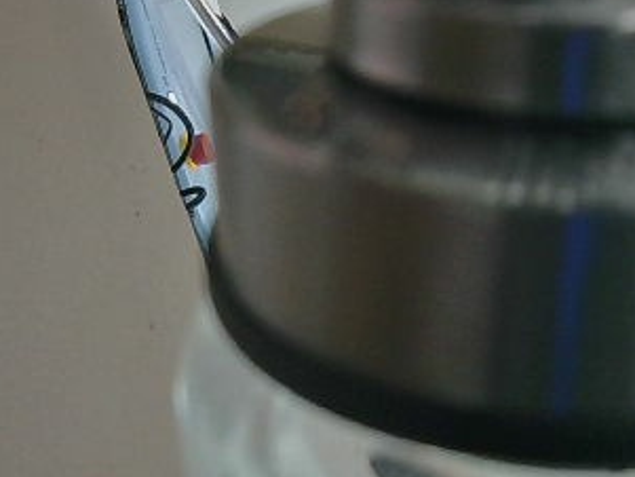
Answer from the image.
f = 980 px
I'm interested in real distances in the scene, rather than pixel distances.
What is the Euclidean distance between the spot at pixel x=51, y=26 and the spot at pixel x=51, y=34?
0.5 cm
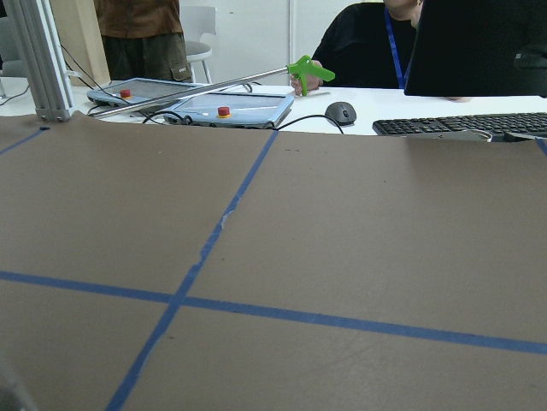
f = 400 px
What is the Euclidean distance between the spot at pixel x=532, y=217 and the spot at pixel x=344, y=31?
110.5 cm
